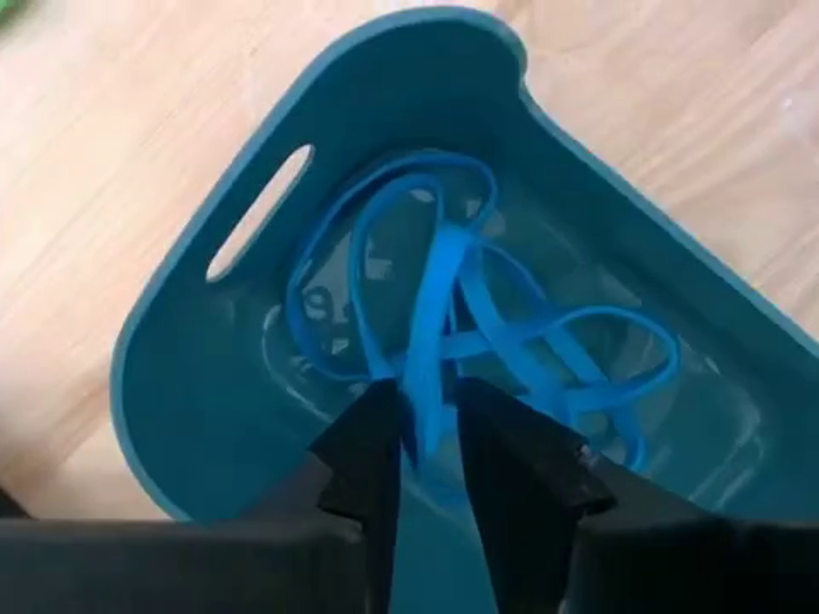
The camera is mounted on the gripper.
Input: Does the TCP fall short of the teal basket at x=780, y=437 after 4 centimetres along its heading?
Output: No.
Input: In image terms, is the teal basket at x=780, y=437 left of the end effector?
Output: No.
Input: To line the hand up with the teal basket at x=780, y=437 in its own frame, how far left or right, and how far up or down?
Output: Right 9.7 centimetres / down 2.4 centimetres.
